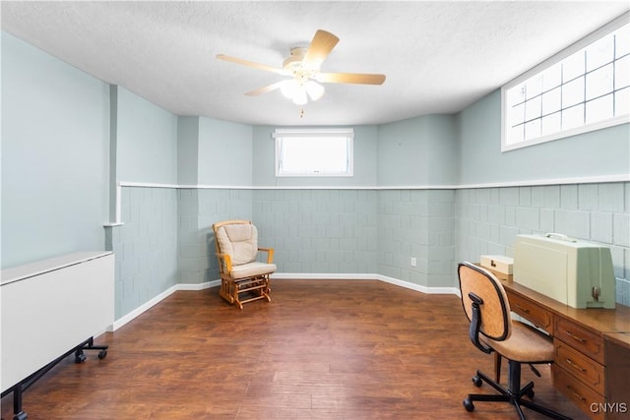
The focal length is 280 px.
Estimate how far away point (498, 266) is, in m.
2.225
